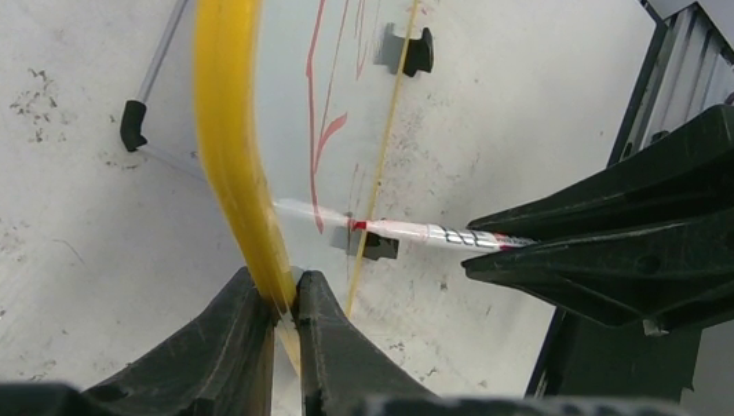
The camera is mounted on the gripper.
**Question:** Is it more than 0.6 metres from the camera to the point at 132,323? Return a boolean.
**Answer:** False

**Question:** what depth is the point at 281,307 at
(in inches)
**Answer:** 5 inches or so.

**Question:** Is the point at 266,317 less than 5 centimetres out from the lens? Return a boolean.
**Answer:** False

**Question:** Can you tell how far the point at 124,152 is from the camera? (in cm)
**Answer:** That's 29 centimetres.

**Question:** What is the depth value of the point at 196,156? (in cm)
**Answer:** I'd say 32 centimetres.

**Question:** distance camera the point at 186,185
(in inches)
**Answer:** Its depth is about 12 inches.

